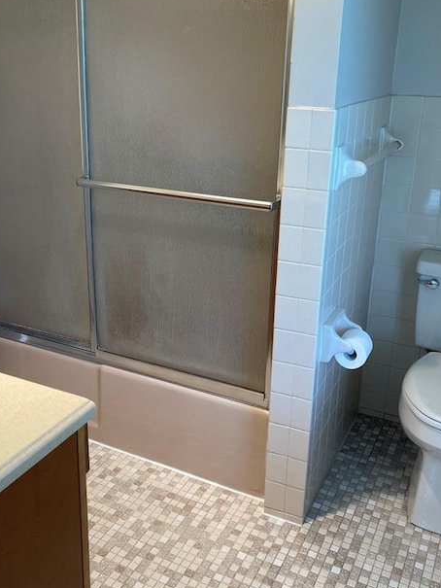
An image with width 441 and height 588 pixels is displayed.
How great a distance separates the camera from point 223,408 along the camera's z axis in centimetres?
206

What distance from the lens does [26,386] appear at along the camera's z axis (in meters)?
1.06

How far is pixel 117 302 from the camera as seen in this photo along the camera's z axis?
7.14ft

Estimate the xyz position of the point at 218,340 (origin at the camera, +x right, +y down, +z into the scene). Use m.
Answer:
(-0.01, 0.15, 2.03)

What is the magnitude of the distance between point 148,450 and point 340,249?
39.8 inches

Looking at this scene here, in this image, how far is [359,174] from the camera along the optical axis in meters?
1.71

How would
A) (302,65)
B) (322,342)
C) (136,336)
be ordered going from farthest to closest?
(136,336) > (322,342) > (302,65)

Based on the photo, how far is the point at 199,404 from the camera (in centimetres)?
210

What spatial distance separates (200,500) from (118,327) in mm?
645

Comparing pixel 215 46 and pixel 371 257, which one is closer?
pixel 215 46

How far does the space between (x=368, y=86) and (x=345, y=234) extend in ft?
1.48

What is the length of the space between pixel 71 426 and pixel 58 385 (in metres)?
1.48

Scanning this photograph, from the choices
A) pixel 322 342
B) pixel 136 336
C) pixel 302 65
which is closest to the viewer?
pixel 302 65

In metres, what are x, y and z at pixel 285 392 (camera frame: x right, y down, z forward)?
(0.19, 0.29, 1.88)

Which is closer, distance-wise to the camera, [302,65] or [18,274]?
[302,65]

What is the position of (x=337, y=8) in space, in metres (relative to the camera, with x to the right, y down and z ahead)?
(0.28, -0.69, 1.47)

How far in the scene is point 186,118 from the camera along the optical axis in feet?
6.03

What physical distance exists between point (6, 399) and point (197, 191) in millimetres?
1041

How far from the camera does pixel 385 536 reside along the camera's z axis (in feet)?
6.49

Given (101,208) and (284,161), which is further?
(101,208)

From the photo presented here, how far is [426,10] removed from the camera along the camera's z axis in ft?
6.79

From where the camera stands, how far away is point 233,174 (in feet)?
5.99

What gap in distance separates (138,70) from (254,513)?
1.44 meters
